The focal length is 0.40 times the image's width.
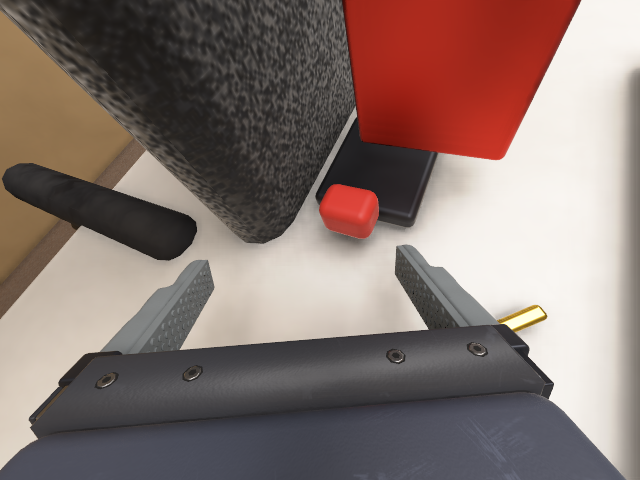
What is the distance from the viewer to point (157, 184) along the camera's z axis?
328 millimetres

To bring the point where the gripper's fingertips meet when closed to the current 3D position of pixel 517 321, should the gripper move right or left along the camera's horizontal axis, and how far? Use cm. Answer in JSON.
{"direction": "right", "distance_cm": 12.8}

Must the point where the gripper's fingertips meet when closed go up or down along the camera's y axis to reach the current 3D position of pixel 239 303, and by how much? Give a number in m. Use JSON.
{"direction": "down", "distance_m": 0.037}

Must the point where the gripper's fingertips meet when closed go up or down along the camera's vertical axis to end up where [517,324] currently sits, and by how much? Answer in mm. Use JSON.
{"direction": "down", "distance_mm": 34}

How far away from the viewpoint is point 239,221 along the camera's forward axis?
0.217 m

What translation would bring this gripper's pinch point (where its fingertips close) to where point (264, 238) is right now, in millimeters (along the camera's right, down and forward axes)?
(-41, -18, 81)

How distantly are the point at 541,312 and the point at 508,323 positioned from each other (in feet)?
0.066

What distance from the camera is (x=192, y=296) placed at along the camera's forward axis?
13.3 cm

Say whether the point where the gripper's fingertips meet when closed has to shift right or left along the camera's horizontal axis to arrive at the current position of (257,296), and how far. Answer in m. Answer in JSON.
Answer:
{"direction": "left", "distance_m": 0.043}

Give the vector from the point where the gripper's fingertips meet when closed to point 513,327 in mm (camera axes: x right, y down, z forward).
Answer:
(124, 36, -3)

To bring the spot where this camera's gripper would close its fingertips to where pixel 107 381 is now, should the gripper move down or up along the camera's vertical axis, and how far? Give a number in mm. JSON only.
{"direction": "down", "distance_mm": 18}

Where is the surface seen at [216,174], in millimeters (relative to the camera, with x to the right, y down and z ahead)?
(-66, -42, 172)

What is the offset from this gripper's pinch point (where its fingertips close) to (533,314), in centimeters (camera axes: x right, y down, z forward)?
(13.7, 2.8, -0.3)

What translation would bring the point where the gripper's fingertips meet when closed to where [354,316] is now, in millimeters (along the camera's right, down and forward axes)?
(35, 41, 37)

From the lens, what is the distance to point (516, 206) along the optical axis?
21.0cm

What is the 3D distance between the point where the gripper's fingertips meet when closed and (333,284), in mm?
60

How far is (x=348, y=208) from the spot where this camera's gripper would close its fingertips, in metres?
0.053

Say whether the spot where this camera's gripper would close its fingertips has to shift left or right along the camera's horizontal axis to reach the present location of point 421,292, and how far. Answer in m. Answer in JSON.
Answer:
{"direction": "right", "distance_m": 0.057}
